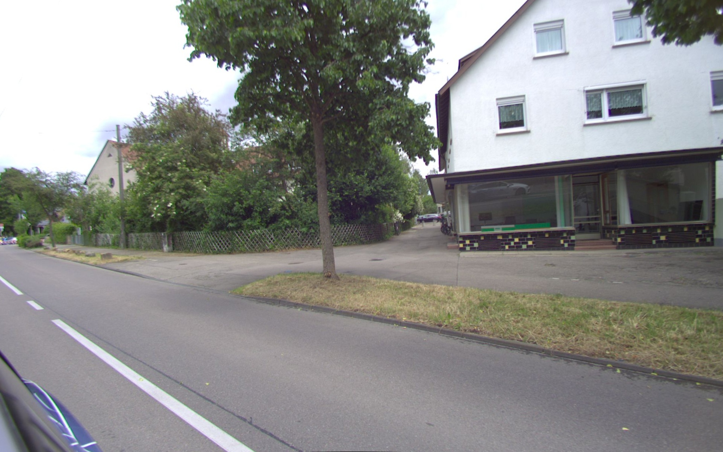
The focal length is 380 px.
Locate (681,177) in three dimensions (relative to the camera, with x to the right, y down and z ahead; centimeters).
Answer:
(1299, -182, 1499)

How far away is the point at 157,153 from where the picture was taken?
21504 millimetres

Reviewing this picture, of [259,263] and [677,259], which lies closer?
[677,259]

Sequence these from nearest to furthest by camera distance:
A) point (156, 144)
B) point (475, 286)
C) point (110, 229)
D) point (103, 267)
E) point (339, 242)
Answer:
point (475, 286) < point (103, 267) < point (339, 242) < point (156, 144) < point (110, 229)

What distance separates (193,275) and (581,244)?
13.6 m

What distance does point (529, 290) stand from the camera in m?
7.31

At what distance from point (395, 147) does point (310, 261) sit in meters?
6.59

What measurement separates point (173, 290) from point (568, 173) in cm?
1293

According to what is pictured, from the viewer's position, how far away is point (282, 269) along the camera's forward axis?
12.3 meters

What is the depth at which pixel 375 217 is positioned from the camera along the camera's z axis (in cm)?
2446

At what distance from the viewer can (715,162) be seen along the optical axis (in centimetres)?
1190

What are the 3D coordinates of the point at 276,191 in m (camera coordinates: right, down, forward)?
(-4.60, -1.88, 21.92)

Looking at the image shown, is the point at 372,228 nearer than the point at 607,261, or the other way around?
the point at 607,261

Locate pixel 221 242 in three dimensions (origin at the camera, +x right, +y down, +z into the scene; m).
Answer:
(-7.11, 0.92, 19.86)

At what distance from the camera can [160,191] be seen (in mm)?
20938

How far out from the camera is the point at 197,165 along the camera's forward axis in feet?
71.5

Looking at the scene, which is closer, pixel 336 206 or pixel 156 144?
pixel 336 206

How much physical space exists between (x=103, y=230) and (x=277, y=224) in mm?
21651

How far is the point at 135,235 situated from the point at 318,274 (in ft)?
73.4

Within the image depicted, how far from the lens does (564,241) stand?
13367 mm

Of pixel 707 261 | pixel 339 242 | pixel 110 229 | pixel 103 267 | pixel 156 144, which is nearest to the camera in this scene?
pixel 707 261

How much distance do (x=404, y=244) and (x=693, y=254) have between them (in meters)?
12.5

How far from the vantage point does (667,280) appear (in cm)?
756
